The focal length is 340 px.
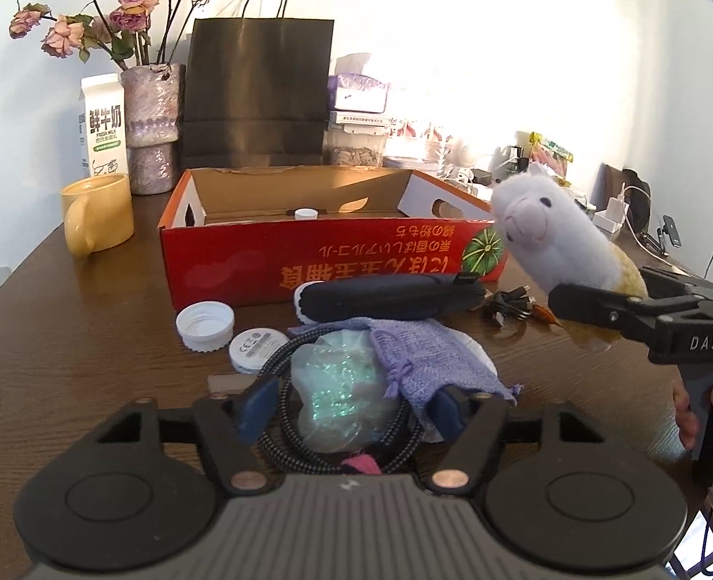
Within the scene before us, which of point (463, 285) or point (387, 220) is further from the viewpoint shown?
point (387, 220)

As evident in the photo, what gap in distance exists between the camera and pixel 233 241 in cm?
23.0

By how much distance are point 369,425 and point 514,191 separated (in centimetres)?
13.5

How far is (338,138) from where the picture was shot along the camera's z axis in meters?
0.60

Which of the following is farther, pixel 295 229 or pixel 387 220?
pixel 387 220

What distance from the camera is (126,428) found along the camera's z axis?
0.238ft

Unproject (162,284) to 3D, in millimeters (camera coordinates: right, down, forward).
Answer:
(-179, -6, 282)

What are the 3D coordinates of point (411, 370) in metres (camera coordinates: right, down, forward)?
(0.023, 0.034, 0.142)

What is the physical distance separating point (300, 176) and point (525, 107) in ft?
2.45

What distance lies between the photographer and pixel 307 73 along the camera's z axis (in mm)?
514

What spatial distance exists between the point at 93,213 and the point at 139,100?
0.904ft

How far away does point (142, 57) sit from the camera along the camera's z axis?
39.9 centimetres

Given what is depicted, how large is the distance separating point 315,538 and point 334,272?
0.781 feet

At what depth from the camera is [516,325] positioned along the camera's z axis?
0.939 ft

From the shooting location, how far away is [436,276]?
22.4 cm

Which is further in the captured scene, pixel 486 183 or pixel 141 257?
pixel 486 183

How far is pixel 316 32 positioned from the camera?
0.48 metres
